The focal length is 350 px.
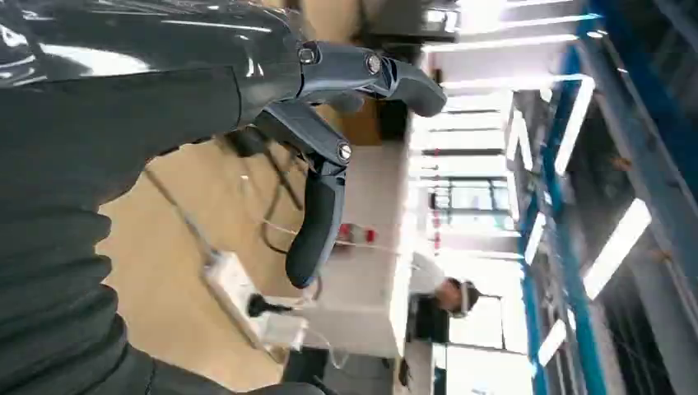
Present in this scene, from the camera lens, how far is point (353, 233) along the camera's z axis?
2.867 ft

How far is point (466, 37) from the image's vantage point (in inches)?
153.96
